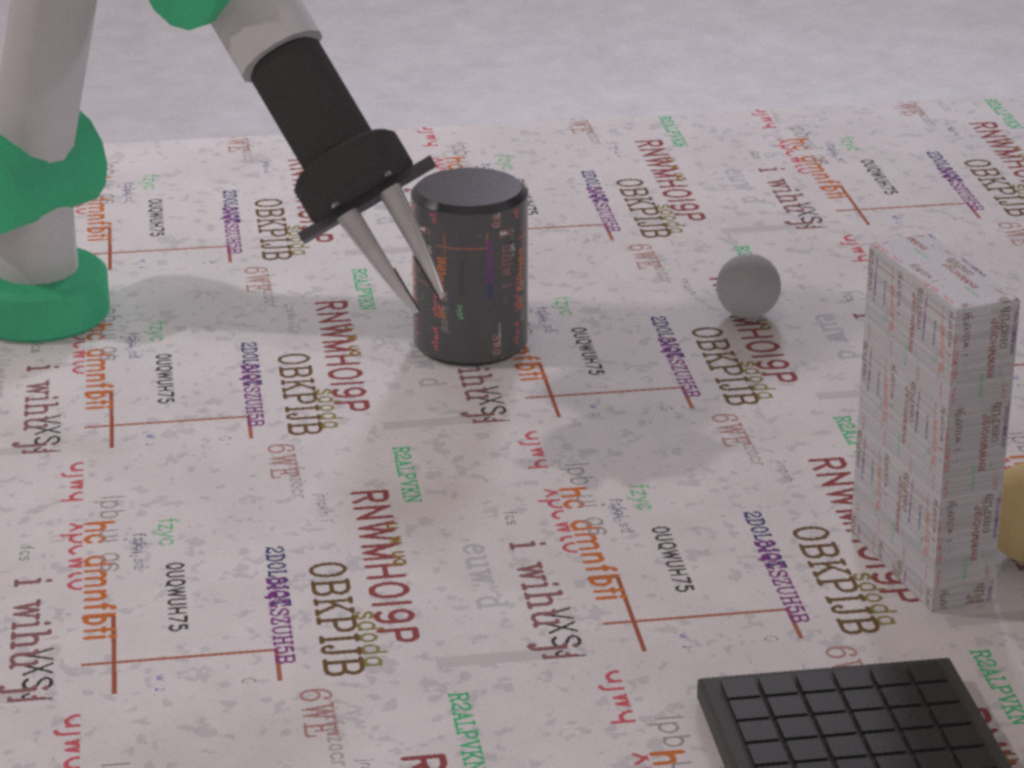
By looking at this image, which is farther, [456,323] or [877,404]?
[456,323]

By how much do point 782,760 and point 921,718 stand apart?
79mm

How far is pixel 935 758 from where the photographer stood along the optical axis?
3.876ft

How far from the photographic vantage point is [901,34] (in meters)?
4.214

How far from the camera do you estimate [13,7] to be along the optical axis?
60.61 inches

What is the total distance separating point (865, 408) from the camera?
1368mm

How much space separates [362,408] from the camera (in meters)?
1.551

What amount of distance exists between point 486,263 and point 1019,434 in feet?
1.125

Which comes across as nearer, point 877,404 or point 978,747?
point 978,747

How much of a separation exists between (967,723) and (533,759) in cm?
20.9

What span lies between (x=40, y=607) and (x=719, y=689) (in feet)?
1.206

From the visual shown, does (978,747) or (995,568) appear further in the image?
(995,568)

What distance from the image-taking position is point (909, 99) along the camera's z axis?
3.924 m

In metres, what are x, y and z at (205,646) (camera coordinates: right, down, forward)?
(-0.159, 0.136, 1.303)

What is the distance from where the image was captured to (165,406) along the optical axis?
1.554m

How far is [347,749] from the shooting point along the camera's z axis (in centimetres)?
121.9

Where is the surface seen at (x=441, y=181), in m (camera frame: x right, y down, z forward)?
(-0.045, -0.128, 1.593)
